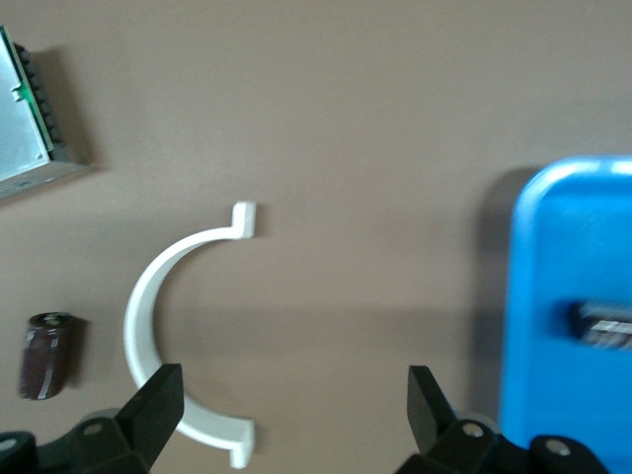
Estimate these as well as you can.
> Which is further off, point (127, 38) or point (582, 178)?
point (127, 38)
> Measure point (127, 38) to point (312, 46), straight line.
13.8 centimetres
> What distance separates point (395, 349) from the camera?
28.7 centimetres
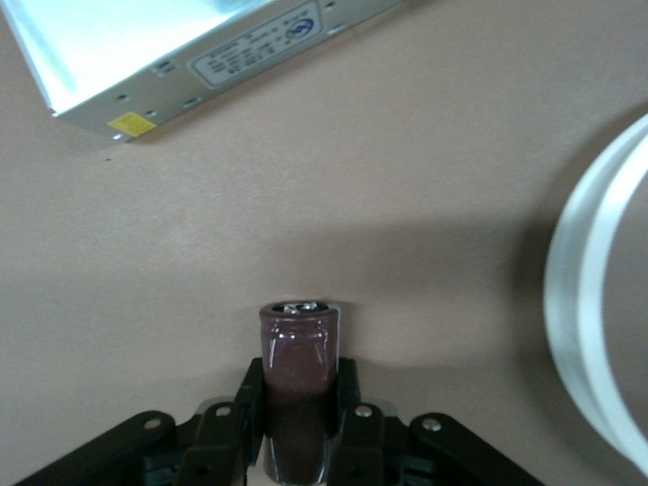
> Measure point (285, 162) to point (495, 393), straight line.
12.5 centimetres
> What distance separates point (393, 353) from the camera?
15.8 centimetres
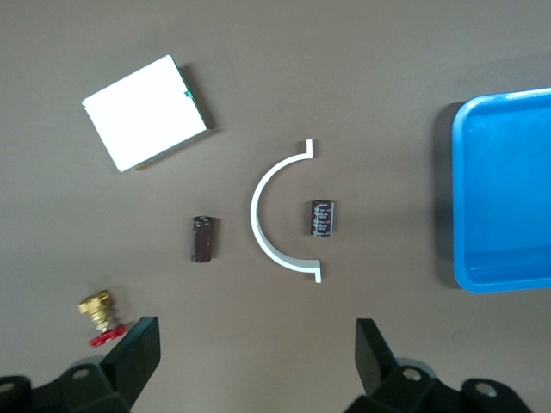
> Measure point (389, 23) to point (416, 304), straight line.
39.2 centimetres
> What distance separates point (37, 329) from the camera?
53.1 centimetres
